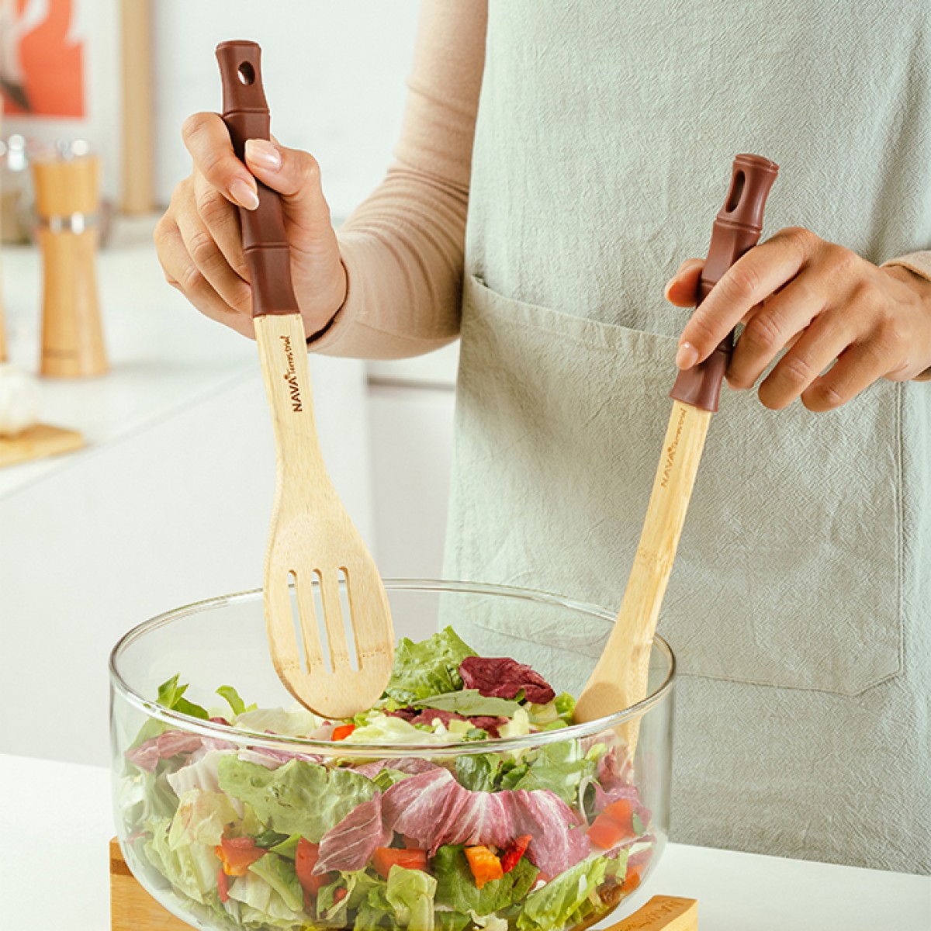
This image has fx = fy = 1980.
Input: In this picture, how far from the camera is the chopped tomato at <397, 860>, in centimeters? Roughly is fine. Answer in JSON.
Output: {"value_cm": 76}
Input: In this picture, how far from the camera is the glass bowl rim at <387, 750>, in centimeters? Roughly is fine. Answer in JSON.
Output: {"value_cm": 73}
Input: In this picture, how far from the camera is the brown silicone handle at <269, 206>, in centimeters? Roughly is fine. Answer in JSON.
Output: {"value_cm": 92}
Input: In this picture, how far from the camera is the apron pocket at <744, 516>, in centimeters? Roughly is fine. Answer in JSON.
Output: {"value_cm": 113}
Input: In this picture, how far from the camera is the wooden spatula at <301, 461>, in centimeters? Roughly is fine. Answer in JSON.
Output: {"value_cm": 89}
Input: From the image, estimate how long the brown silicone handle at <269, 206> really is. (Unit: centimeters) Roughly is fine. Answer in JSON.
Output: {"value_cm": 13}
